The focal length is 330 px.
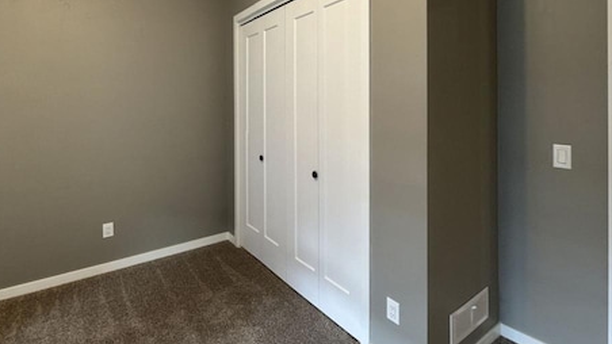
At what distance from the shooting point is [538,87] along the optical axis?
1.65 m

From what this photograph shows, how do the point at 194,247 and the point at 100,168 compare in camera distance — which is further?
the point at 194,247

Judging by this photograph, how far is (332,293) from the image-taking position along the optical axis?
211 centimetres

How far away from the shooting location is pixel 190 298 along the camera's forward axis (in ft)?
7.84

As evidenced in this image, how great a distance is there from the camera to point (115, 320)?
216 centimetres

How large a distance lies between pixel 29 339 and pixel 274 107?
203cm

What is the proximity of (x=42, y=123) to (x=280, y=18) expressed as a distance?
6.21 feet

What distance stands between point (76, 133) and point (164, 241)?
3.78 ft

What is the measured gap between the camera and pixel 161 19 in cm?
276

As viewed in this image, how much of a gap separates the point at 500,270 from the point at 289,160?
1.46 metres

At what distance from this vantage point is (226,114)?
3211 mm

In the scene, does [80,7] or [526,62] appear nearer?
[526,62]

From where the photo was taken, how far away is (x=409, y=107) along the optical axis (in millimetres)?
1471

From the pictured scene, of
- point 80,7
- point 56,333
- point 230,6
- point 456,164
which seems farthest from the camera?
point 230,6

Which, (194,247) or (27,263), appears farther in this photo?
(194,247)

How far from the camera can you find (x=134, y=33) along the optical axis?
266cm

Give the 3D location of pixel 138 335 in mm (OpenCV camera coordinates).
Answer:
(-964, 930, 2013)

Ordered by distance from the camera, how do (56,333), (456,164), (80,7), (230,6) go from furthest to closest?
(230,6), (80,7), (56,333), (456,164)

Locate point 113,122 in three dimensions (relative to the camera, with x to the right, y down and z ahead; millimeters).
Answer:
(-1556, -409, 2669)

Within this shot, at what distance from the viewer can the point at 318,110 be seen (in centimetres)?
206

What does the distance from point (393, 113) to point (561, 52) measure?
88 cm

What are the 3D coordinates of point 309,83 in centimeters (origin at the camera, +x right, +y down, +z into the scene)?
(2, -58, 211)

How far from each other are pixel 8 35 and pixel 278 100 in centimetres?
188
